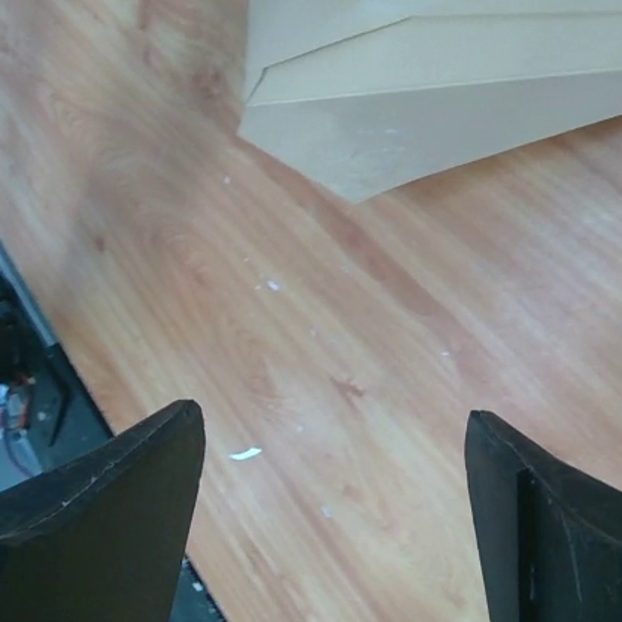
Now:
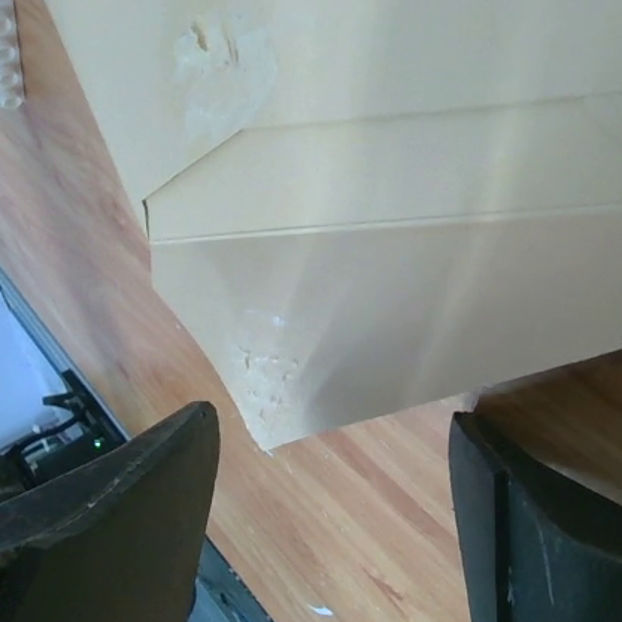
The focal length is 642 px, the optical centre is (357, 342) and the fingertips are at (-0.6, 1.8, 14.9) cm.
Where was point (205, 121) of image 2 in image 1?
[374, 10]
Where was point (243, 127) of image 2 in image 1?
[412, 15]
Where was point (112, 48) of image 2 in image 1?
out of view
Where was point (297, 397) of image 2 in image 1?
[401, 164]
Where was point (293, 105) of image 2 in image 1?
[467, 1]
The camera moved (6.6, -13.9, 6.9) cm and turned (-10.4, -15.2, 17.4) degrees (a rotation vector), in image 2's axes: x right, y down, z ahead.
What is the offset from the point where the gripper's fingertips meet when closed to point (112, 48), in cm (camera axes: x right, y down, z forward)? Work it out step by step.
In image 1: out of view, so can't triangulate
Depth by eye ≈ 19.3 cm
Right of the camera = (x − centre x) × depth / focal length = (112 − 357) × 19.3 / 642 = -7.4 cm
Down from the camera = (y − centre y) × depth / focal length = (48 − 342) × 19.3 / 642 = -8.8 cm
From the fingertips = (right, down, depth) − fingertips = (-7.4, -8.8, 19.3) − (-0.6, 1.8, 14.9) = (-6.8, -10.6, 4.4) cm
Is that point where the fingertips would close? no
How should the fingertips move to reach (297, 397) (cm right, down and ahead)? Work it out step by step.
In image 1: (401, 164)
Lens distortion: small
Without the rotation = (401, 164) rotated by (10.4, 15.2, -17.4) degrees = (504, -14)
Parallax in y = -14 − 397 = -411 px
Pixels from centre = -14 − 342 = -356 px
Depth = (focal length × move down − pixels from centre × move ahead) / parallax = (642 × (-13.9) − (-356) × 6.9) / (-411) = (-8923.8 − (-2456.4)) / (-411) = -6467.4 / (-411) = 15.7 cm
Right of the camera = (x − centre x) × depth / focal length = (297 − 357) × 15.7 / 642 = -1.5 cm
Down from the camera = (y − centre y) × depth / focal length = (397 − 342) × 15.7 / 642 = 1.3 cm
From the fingertips = (right, down, depth) − fingertips = (-1.5, 1.3, 15.7) − (-0.6, 1.8, 14.9) = (-0.9, -0.5, 0.8) cm
Is that point where the fingertips would close? maybe
